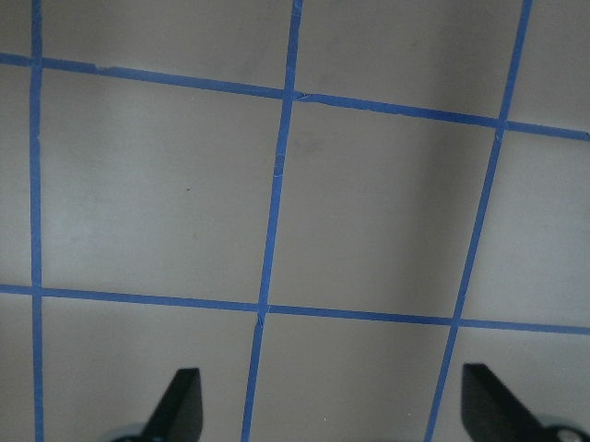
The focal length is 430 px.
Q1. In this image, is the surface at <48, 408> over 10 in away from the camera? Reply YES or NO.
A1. YES.

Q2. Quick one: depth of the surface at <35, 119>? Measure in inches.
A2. About 16.7 in.

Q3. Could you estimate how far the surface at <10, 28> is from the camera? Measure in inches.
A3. About 15.9 in.

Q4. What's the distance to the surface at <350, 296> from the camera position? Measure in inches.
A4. About 19.9 in.

